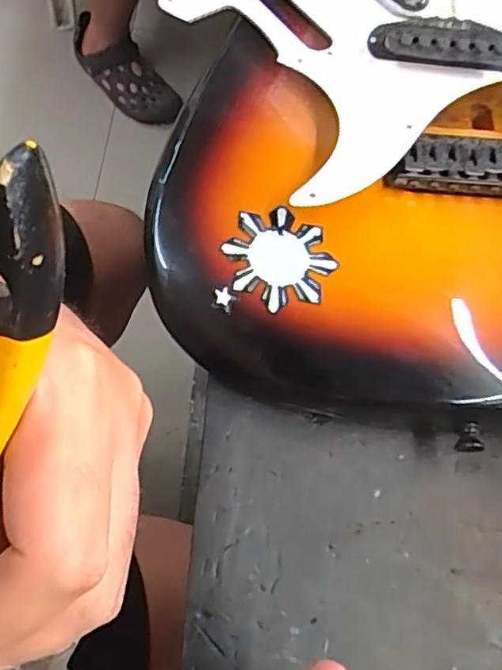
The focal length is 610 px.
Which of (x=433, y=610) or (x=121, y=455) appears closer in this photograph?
(x=121, y=455)

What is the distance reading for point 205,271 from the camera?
305 mm

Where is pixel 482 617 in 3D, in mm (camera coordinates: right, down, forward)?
(103, 128, 294)

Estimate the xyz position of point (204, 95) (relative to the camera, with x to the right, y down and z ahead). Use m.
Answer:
(-0.028, -0.135, 0.347)

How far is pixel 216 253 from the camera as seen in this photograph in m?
0.307

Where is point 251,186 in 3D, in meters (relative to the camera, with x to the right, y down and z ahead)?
(-0.001, -0.076, 0.321)

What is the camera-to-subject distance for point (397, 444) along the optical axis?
323mm

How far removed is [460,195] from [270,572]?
0.215 metres

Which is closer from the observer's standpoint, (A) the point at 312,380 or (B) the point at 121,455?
(B) the point at 121,455

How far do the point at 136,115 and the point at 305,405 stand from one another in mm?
1194

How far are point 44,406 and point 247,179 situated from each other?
0.683 feet

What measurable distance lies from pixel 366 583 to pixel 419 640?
3.1 centimetres

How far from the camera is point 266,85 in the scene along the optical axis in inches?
13.77

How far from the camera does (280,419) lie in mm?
319

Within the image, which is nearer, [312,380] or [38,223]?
[38,223]

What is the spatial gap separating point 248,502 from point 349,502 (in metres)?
0.049

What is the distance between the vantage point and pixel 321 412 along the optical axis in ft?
1.025

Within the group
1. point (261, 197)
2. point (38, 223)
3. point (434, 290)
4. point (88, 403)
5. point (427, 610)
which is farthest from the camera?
point (434, 290)

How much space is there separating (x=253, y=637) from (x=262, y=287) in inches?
6.30

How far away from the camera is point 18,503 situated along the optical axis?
13.9 centimetres

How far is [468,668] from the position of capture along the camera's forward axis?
28.3 cm

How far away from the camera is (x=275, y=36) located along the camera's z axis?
1.165 ft

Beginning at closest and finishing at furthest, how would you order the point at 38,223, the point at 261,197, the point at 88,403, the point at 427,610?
the point at 38,223, the point at 88,403, the point at 427,610, the point at 261,197
